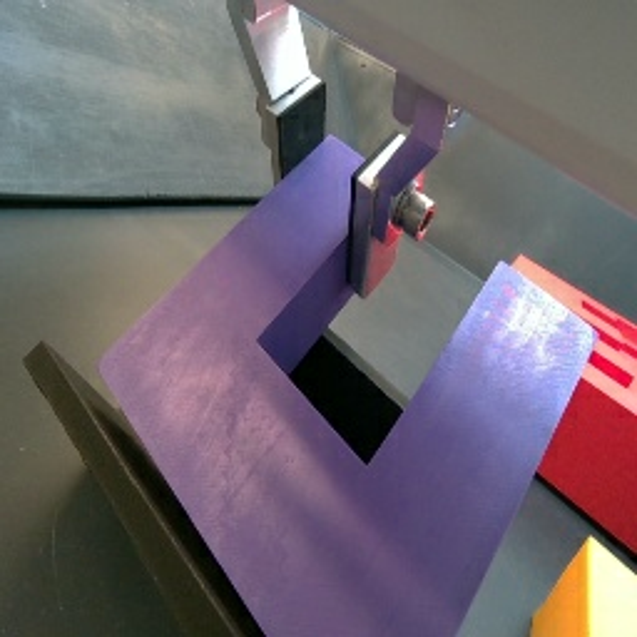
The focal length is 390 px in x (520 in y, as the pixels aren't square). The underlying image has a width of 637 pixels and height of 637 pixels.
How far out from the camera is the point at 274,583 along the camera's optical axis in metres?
0.08

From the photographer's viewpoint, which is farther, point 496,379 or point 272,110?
point 272,110

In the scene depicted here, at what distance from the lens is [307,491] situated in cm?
9.0

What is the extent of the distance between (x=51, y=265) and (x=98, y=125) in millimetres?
105

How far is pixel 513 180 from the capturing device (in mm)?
487

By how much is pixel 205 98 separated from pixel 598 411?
1.142 feet

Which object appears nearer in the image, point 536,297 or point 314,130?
point 536,297

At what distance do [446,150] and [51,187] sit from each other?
46.2 centimetres

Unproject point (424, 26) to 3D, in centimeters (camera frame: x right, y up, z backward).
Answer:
(1.9, 3.7, -6.4)

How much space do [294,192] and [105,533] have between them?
101 millimetres

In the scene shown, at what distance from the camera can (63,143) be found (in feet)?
0.81

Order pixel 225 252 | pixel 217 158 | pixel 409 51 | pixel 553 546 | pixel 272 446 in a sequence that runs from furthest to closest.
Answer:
pixel 217 158 > pixel 553 546 > pixel 225 252 > pixel 272 446 > pixel 409 51

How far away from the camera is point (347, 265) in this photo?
13.1 cm

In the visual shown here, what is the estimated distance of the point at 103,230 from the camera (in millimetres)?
245

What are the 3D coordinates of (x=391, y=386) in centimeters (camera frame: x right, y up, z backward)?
(2.9, -1.8, -13.8)

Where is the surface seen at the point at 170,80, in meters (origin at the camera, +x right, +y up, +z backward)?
(-0.120, 0.151, -0.327)

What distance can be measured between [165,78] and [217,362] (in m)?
0.29

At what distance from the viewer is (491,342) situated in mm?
104

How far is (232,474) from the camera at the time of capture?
9.3 centimetres

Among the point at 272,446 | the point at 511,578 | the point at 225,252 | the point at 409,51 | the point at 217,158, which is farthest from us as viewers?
the point at 217,158

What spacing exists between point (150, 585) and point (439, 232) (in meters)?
0.50

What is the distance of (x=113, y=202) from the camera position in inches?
10.87

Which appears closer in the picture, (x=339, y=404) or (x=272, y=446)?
(x=272, y=446)
